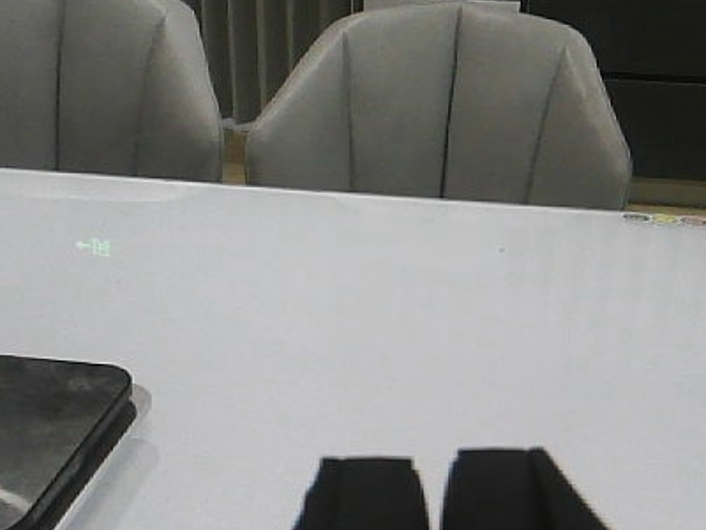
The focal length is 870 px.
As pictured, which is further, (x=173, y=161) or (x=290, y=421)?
(x=173, y=161)

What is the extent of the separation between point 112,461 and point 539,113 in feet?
2.682

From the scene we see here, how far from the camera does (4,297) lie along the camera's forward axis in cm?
64.5

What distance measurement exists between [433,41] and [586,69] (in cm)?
21.2

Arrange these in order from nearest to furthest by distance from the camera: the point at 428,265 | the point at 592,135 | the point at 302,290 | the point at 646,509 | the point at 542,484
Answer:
the point at 542,484 → the point at 646,509 → the point at 302,290 → the point at 428,265 → the point at 592,135

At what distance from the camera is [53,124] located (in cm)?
123.4

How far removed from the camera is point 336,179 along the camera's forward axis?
115.4 cm

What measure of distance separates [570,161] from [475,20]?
25.1 centimetres

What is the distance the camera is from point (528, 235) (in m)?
0.788

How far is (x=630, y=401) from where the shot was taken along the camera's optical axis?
1.702 ft

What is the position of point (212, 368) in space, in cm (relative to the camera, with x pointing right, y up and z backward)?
(-8.8, -6.5, -55.1)

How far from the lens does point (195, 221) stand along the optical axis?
0.804 meters

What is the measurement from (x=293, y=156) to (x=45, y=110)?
1.201 feet

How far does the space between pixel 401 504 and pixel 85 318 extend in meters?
0.539

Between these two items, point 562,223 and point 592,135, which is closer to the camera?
point 562,223

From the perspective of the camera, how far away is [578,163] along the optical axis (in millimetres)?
1046

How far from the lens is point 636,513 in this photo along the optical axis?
1.377ft

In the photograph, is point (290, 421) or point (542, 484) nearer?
point (542, 484)

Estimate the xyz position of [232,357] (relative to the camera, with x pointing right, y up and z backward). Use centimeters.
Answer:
(-7.7, -6.0, -56.4)

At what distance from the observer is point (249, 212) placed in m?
0.833

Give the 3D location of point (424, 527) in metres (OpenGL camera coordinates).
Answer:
(0.009, -0.033, -0.110)

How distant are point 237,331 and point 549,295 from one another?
0.241 m

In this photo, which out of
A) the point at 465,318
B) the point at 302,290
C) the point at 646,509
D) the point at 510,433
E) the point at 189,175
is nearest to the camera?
the point at 646,509
